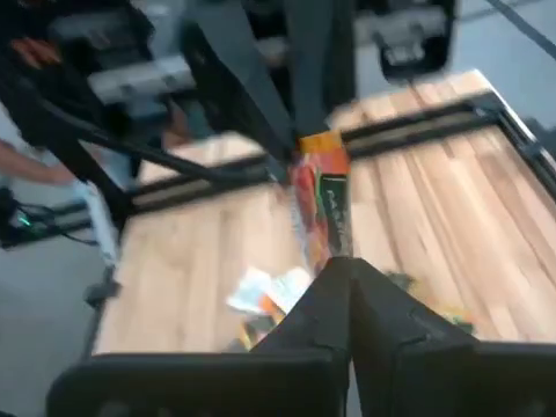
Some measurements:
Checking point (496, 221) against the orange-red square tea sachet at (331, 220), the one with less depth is the orange-red square tea sachet at (331, 220).
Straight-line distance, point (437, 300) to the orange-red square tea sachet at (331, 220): 425 millimeters.
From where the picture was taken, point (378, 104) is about 770 millimeters away.
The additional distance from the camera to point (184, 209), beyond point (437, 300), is 265 millimeters.
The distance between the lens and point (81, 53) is 177 millimeters.
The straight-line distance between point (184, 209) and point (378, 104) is 446 millimeters.
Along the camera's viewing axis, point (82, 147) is 651 millimeters out.
